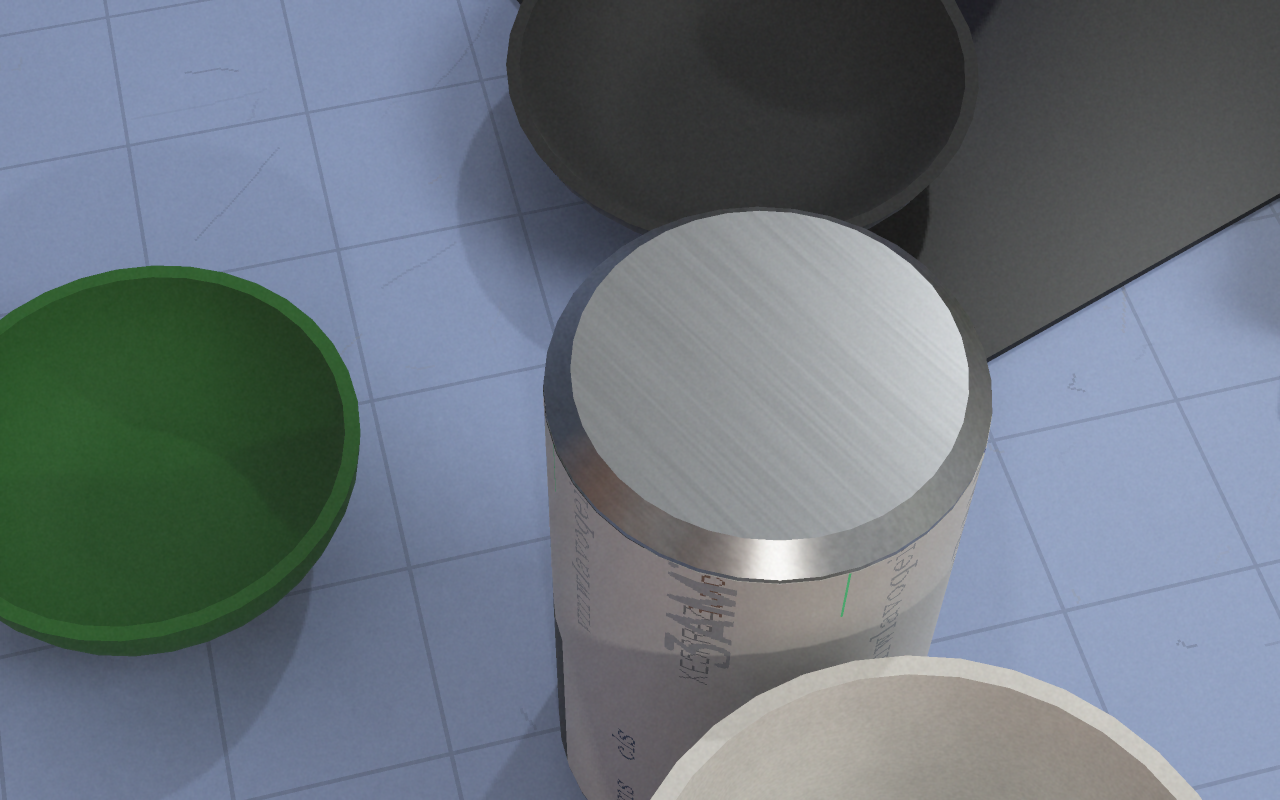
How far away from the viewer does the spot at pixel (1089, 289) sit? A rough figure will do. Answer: about 0.46 m
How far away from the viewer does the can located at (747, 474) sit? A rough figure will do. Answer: about 0.29 m
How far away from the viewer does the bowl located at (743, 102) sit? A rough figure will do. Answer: about 0.48 m
